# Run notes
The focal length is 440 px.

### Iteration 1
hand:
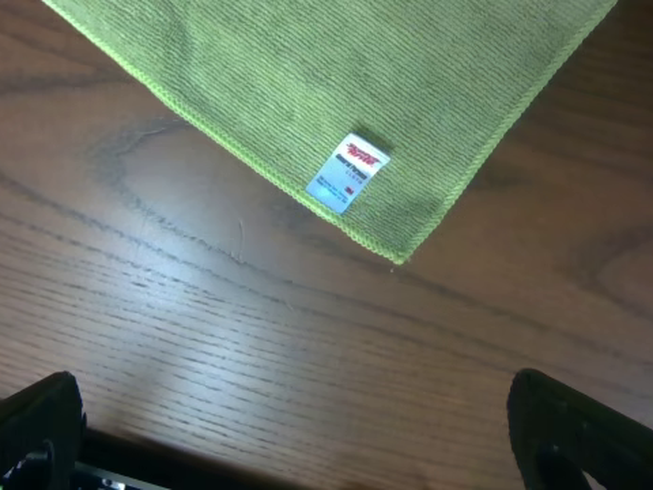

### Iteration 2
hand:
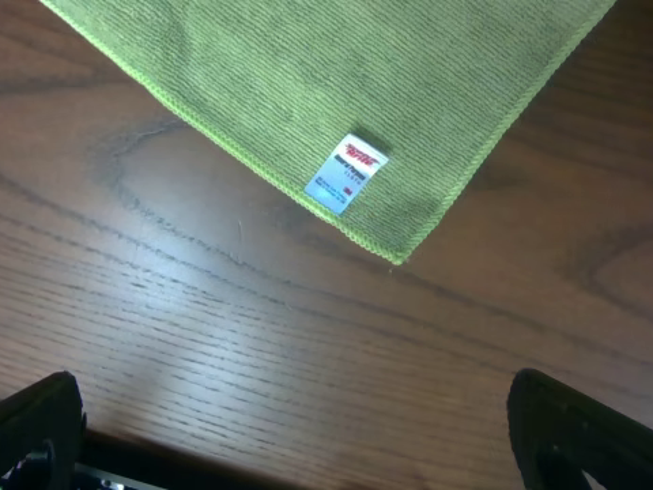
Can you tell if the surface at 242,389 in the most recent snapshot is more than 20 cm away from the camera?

Yes.

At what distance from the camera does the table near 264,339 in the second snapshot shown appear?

23.4 cm.

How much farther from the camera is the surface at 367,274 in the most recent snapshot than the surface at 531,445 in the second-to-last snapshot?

13.3 cm.

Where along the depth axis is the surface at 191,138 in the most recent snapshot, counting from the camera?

20.8 cm.

